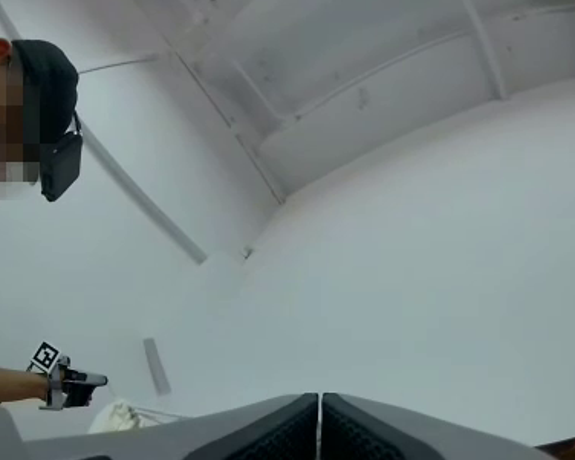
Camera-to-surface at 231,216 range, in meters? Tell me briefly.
It's roughly 1.40 meters from the lens.
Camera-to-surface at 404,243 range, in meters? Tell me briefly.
It's roughly 0.63 meters from the lens.
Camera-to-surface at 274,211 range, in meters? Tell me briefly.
It's roughly 1.71 meters from the lens.
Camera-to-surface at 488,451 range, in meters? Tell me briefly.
It's roughly 0.03 meters from the lens.
